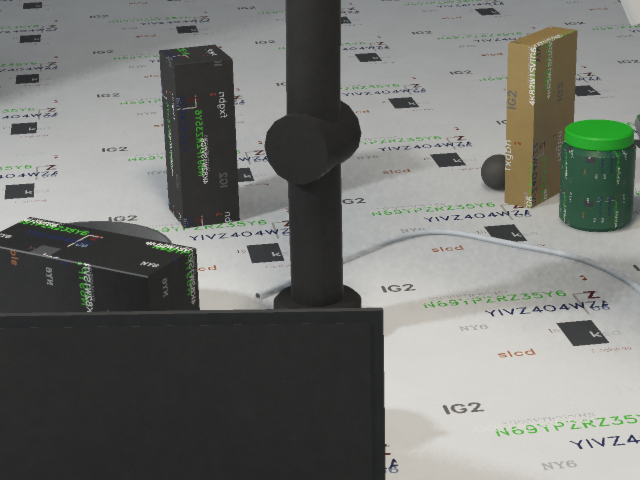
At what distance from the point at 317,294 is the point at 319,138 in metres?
0.16

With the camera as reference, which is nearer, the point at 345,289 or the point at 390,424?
the point at 390,424

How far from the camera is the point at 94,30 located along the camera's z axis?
2.64 m

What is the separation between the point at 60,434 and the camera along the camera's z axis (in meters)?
1.02

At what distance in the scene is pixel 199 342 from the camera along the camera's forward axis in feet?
3.32

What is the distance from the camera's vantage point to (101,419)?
40.09 inches

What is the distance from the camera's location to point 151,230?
1.45 metres

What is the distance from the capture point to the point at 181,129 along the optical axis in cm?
167.8

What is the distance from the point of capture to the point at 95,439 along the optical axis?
1.02m

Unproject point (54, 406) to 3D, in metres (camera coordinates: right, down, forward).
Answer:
(-0.178, 0.112, 1.018)

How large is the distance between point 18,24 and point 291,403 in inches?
72.02

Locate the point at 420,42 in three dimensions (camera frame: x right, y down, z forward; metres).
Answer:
(0.166, -0.326, 2.508)

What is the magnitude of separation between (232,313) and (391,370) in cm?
38.7

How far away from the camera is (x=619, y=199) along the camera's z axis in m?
1.66

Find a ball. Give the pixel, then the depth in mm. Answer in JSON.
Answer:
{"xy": [494, 172], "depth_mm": 1793}

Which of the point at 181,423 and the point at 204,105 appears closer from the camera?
the point at 181,423

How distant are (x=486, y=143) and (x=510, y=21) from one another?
70.1cm

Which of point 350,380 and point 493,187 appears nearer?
point 350,380
